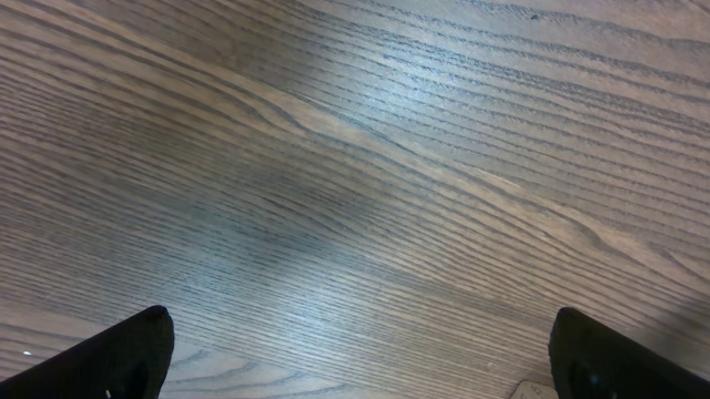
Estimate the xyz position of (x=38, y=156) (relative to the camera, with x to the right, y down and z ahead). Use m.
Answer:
(-0.155, -0.021, 0.174)

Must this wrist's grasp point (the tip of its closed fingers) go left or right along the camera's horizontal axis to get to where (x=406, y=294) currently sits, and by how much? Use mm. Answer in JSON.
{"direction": "right", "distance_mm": 31}

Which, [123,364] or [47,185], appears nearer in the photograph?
[123,364]

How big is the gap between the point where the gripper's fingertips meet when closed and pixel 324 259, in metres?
0.115

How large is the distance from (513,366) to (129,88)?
0.288 meters

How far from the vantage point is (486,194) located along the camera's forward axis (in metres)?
0.208

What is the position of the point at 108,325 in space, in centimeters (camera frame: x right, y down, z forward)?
(-14.4, 7.2, 20.6)

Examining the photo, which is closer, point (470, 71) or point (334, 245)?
point (470, 71)

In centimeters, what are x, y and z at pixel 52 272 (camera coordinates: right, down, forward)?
(-16.4, 3.9, 19.2)

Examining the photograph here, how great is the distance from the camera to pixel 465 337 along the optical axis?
23.9 cm

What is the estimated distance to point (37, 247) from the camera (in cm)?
18.7

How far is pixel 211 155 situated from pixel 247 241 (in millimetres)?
50

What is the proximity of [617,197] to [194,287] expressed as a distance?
25.8 centimetres

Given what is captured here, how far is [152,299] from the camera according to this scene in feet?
0.670

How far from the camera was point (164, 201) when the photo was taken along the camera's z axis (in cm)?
18.7

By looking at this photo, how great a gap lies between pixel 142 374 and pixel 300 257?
0.123 metres

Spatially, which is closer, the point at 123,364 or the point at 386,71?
the point at 123,364

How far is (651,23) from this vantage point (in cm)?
18.8

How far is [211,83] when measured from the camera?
17.3 cm

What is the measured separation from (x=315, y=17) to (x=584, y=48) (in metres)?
0.141

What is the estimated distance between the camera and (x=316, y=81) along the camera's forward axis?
7.01 inches

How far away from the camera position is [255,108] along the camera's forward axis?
0.178m

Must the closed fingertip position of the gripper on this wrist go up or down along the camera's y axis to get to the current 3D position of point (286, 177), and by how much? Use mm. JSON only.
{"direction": "up", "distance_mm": 46}

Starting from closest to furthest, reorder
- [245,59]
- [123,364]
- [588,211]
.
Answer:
[123,364] → [245,59] → [588,211]

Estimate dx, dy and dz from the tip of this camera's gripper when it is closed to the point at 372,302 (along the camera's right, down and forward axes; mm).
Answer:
(10, 29, 126)

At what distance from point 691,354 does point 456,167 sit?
24.7 centimetres

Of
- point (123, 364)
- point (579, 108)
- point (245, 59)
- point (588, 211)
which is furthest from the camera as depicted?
point (588, 211)
